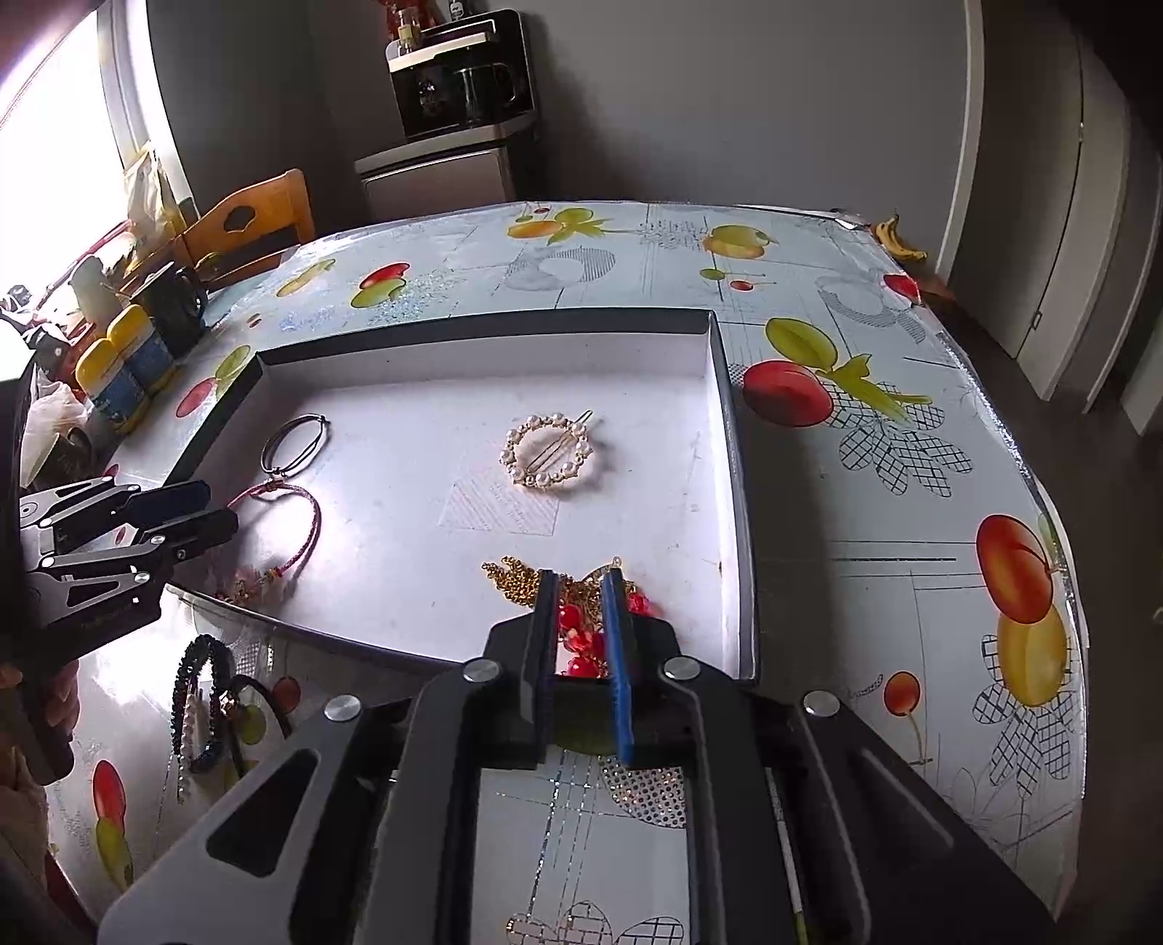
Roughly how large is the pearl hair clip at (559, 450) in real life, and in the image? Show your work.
Real span ≈ 4.1 cm
Opposite edges: (501, 457), (592, 447)
Apparent span = sqrt((592 - 501)^2 + (457 - 447)^2) = 92 px
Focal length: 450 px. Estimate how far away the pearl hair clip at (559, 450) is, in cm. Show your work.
Depth = focal length * real span / apparent span = 450 * 4.1 / 92 = 20.1 cm
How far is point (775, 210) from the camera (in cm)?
39.6
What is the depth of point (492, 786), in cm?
12.1
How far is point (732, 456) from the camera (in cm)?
15.1
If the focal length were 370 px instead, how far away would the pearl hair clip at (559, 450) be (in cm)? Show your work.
Depth = focal length * real span / apparent span = 370 * 4.1 / 92 = 16.5 cm
